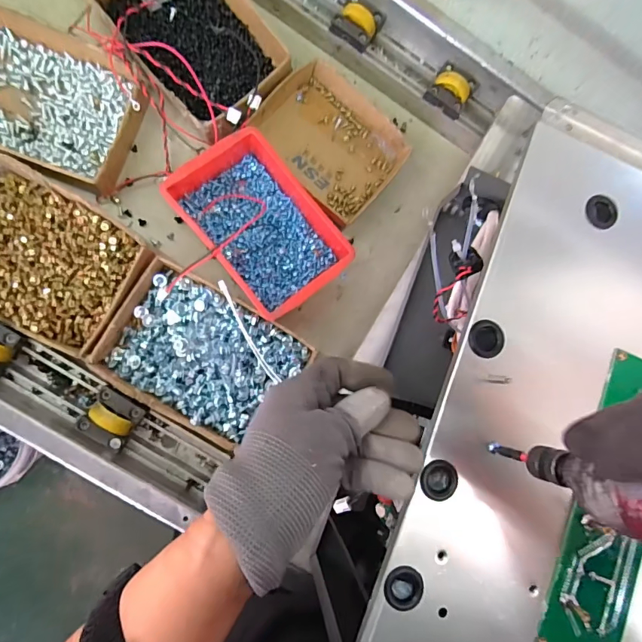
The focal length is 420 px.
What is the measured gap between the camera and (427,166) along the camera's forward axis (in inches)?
22.96

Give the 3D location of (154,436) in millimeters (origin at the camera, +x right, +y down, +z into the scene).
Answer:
(-191, 133, 484)

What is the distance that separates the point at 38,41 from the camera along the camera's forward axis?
0.492m

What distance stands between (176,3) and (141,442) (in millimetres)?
531

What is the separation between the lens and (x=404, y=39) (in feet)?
1.807

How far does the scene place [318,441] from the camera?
0.731ft

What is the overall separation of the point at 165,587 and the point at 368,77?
1.960 feet

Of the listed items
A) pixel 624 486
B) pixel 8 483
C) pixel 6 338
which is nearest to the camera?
pixel 624 486

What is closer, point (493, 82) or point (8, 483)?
point (493, 82)

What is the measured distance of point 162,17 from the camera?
1.692 ft

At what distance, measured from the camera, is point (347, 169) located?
55.7 centimetres

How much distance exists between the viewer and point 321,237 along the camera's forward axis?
537 millimetres

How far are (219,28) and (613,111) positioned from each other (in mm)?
512

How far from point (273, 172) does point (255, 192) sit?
0.112 feet

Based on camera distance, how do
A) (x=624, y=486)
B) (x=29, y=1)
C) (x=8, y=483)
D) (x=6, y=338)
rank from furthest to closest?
(x=8, y=483)
(x=29, y=1)
(x=6, y=338)
(x=624, y=486)

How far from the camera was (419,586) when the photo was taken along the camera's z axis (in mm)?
267

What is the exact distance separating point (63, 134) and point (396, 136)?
40.1cm

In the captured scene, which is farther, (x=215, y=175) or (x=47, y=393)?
(x=215, y=175)

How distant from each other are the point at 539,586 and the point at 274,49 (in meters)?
0.611

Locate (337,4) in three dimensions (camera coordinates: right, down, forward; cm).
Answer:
(2.2, -40.7, 54.1)

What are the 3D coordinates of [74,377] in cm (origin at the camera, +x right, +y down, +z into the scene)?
(-27.1, 6.2, 46.4)

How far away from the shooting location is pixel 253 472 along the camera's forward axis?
211 mm

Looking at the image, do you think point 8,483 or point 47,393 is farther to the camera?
point 8,483
